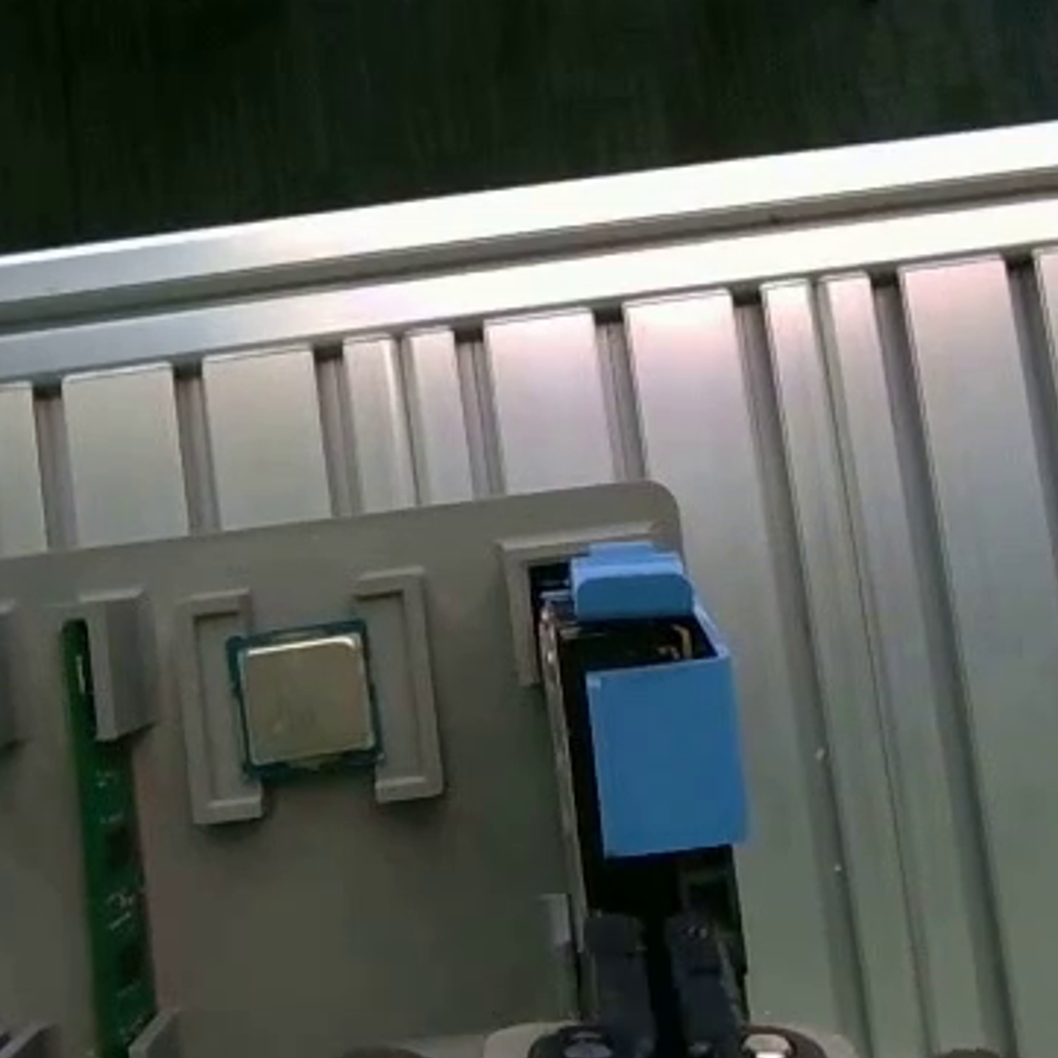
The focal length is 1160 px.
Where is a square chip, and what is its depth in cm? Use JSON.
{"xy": [300, 681], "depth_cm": 29.7}
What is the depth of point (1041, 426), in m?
0.331
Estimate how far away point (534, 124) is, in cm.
114.3
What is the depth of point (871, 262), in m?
0.330
